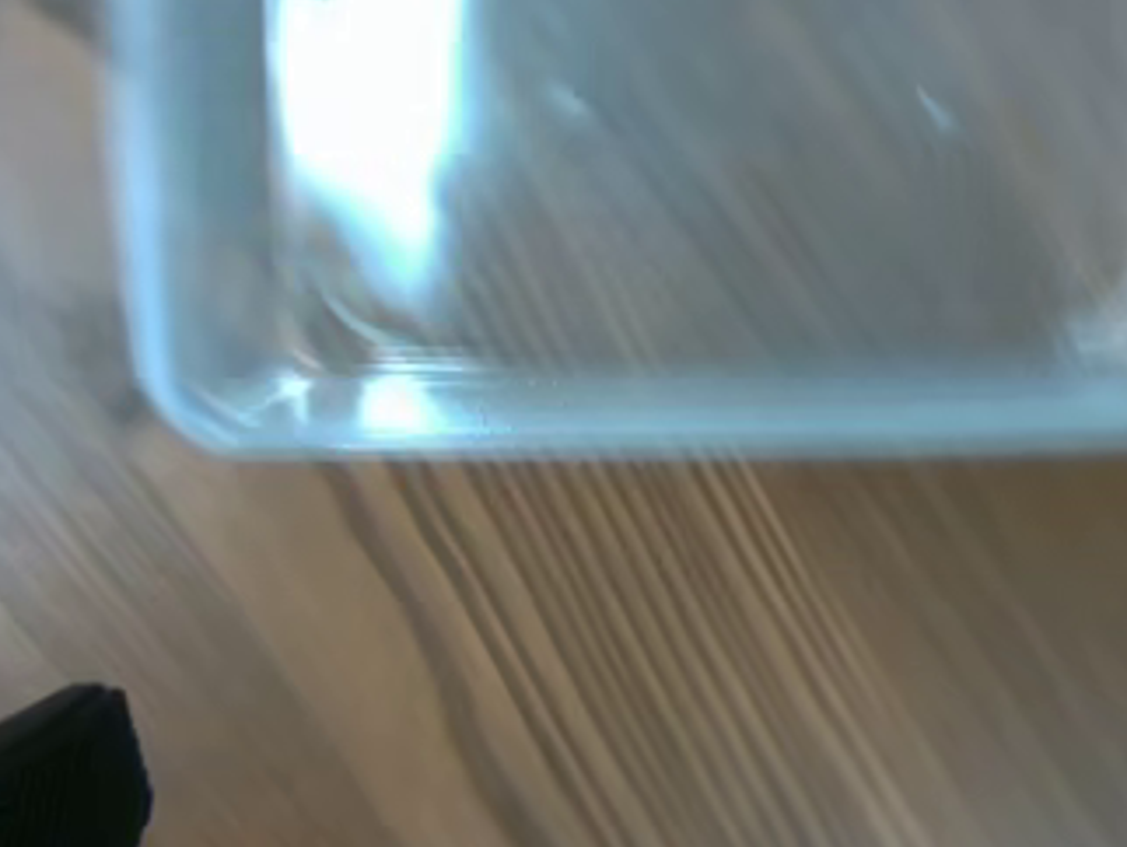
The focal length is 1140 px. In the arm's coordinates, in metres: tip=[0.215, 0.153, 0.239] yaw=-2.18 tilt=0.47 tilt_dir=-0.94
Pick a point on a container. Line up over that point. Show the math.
Container: pixel (792, 78)
Spot straight below the gripper: (541, 439)
Offset right in the image ~ 0.077 m
Offset up in the image ~ 0.113 m
Image right, in the arm's axes = (cos(yaw), sin(yaw)) = (cos(-2.18), sin(-2.18)) = (-0.572, -0.820)
Image up, in the arm's axes = (-sin(yaw), cos(yaw)) = (0.820, -0.572)
Move = offset right * image right + offset up * image up = 0.077 * (-0.572, -0.820) + 0.113 * (0.820, -0.572) = (0.049, -0.128) m
Target = tip + move = (0.215, 0.153) + (0.049, -0.128) = (0.264, 0.025) m
Length of the move = sqrt(0.049**2 + (-0.128)**2) = 0.137 m
Already lined up (within 0.02 m)? 0.137 >= 0.02, so no
